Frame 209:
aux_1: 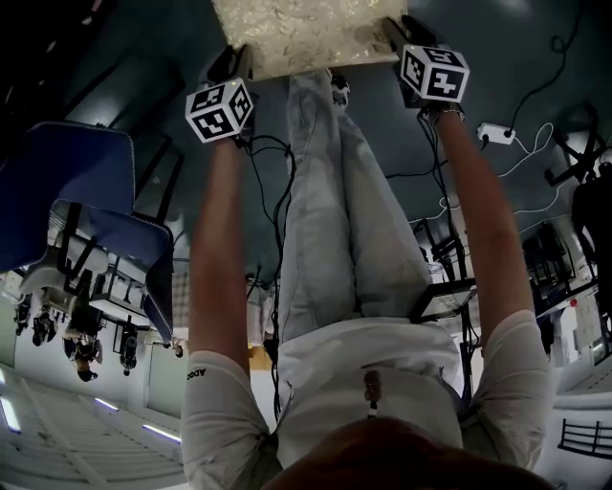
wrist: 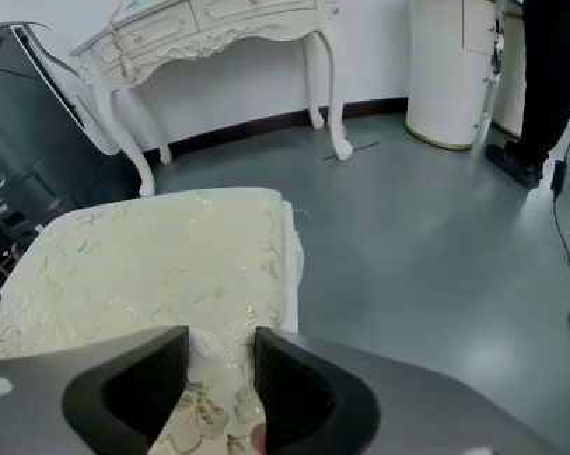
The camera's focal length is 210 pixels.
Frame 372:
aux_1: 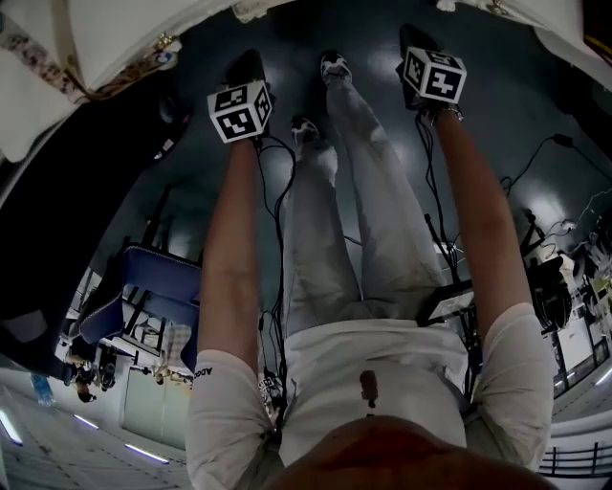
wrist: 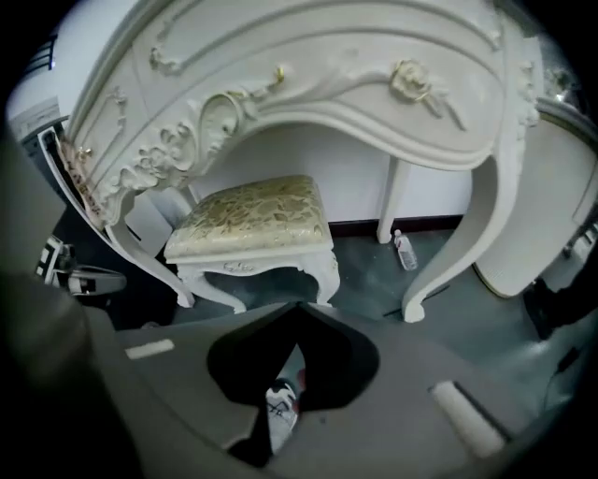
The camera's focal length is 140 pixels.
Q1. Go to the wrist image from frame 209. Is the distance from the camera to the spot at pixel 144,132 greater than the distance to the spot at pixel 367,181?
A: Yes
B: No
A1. A

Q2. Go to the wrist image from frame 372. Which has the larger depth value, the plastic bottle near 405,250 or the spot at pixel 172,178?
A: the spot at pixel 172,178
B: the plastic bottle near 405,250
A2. B

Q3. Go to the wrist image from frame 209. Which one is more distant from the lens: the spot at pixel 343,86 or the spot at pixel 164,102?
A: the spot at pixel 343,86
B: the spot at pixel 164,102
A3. B

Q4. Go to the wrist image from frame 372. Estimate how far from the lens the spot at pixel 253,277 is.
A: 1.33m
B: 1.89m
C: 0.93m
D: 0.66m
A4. D

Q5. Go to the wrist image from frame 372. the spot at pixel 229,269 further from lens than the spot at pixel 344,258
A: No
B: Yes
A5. A

